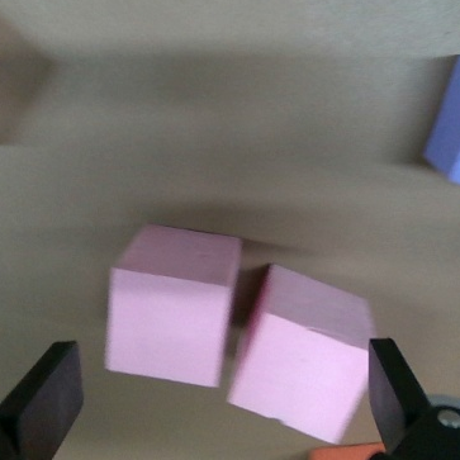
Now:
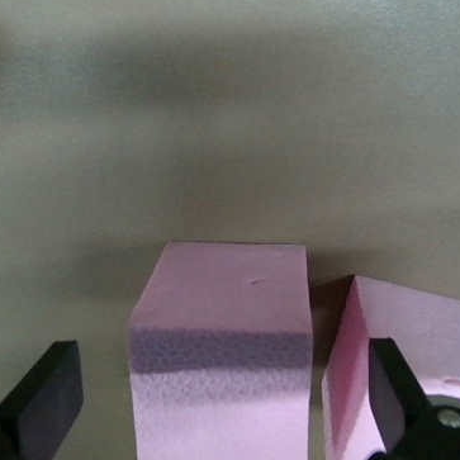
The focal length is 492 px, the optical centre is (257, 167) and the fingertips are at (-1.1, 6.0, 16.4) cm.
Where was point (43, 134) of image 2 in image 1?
[73, 133]
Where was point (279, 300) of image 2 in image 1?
[214, 267]
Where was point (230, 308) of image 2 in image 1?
[180, 267]
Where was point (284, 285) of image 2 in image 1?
[220, 259]
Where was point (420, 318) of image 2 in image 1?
[308, 295]
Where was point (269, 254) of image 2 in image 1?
[214, 240]
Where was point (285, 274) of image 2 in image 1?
[223, 253]
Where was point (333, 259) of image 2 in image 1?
[260, 252]
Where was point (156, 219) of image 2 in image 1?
[141, 205]
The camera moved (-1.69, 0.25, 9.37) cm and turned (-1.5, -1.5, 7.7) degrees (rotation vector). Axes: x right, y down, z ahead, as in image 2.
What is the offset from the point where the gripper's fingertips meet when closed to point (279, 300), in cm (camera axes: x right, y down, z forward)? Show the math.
Match in image 1: (214, 267)
Lens distortion: small
Without the rotation = (214, 267) rotated by (1.5, 1.5, -7.7) degrees = (240, 258)
Disparity in y = 258 - 300 = -42 px
Pixels from centre = 258 - 167 = 91 px
Depth = (focal length * move down - pixels from centre * move ahead) / disparity = (492 * 0.25 - 91 * 9.37) / (-42) = (123 - 852.67) / (-42) = -729.67 / (-42) = 17.4 cm
Right of the camera = (x - centre x) * depth / focal length = (279 - 257) * 17.4 / 492 = 0.8 cm
Down from the camera = (y - centre y) * depth / focal length = (300 - 167) * 17.4 / 492 = 4.7 cm
Offset = (right, down, depth) - fingertips = (0.8, 4.7, 17.4) - (-1.1, 6.0, 16.4) = (1.9, -1.3, 1.0) cm
Would closing now pinch that exact spot? maybe
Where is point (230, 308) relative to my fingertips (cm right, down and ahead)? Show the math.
Match in image 1: (180, 267)
Lens distortion: small
Without the rotation = (180, 267) rotated by (1.5, 1.5, -7.7) degrees = (207, 262)
Disparity in y = 262 - 308 = -46 px
Pixels from centre = 262 - 167 = 95 px
Depth = (focal length * move down - pixels from centre * move ahead) / disparity = (492 * 0.25 - 95 * 9.37) / (-46) = (123 - 890.15) / (-46) = -767.15 / (-46) = 16.7 cm
Right of the camera = (x - centre x) * depth / focal length = (230 - 257) * 16.7 / 492 = -0.9 cm
Down from the camera = (y - centre y) * depth / focal length = (308 - 167) * 16.7 / 492 = 4.8 cm
Offset = (right, down, depth) - fingertips = (-0.9, 4.8, 16.7) - (-1.1, 6.0, 16.4) = (0.2, -1.2, 0.3) cm
Would closing now pinch that exact spot? maybe
